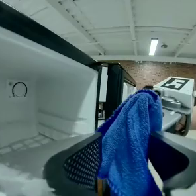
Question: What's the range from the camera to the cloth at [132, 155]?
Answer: 0.1 meters

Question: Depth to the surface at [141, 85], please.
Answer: 3.5 meters

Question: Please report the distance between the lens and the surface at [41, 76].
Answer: 0.3 meters

